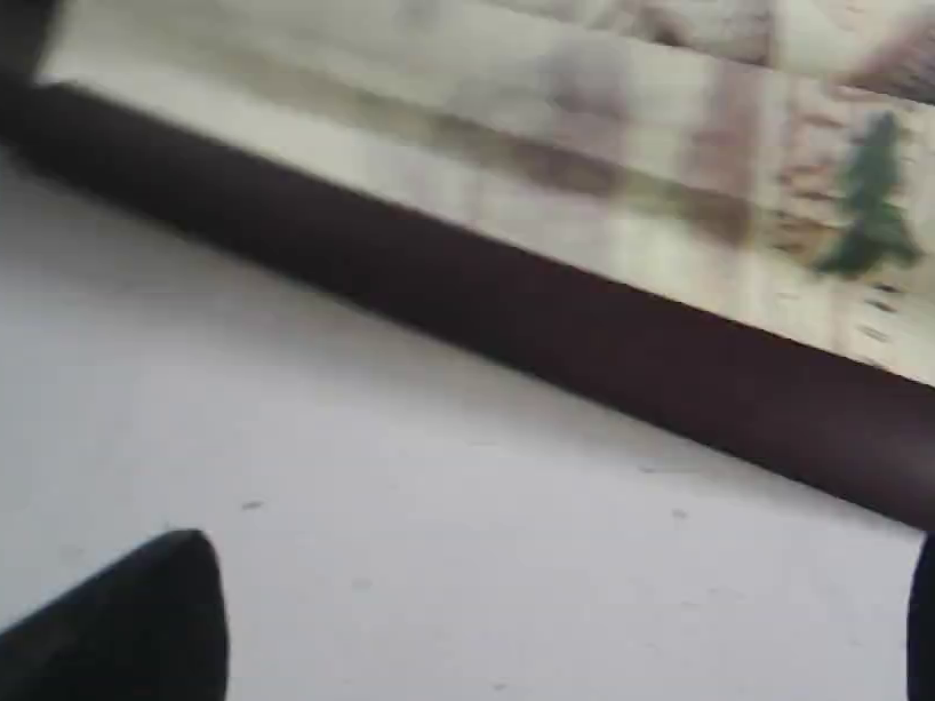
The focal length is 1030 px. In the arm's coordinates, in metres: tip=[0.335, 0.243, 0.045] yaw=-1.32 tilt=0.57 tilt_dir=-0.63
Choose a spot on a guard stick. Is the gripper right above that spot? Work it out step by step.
Guard stick: at (508, 308)
Going straight down, the gripper lands at: (399, 529)
Gap right in the image ~ 0.017 m
Gap up in the image ~ 0.038 m
Image right, in the arm's axes = (cos(yaw), sin(yaw)) = (cos(-1.32), sin(-1.32)) = (0.248, -0.969)
Image up, in the arm's axes = (-sin(yaw), cos(yaw)) = (0.969, 0.248)
Move = gap right * image right + gap up * image up = 0.017 * (0.248, -0.969) + 0.038 * (0.969, 0.248) = (0.041, -0.007) m
Target = tip + move = (0.335, 0.243) + (0.041, -0.007) = (0.376, 0.236) m
Distance to move = sqrt(0.041**2 + (-0.007)**2) = 0.042 m
Lined up (within 0.02 m)? 0.042 >= 0.02, so no
